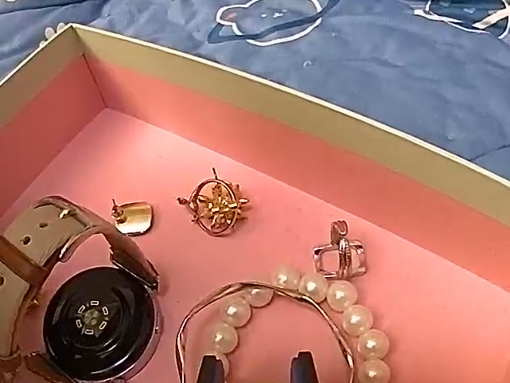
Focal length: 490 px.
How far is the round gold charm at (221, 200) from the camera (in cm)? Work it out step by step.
Physical size ≈ 2.1 cm
Opposite edges: (195, 223), (239, 185)
Size in pixels = sqrt((239 - 195)^2 + (223 - 185)^2) = 58 px
Distance = focal length * physical size / size in pixels = 490 * 2.1 / 58 = 17.7 cm
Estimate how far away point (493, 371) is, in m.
0.138
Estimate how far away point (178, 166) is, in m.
0.189
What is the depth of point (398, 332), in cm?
14.8
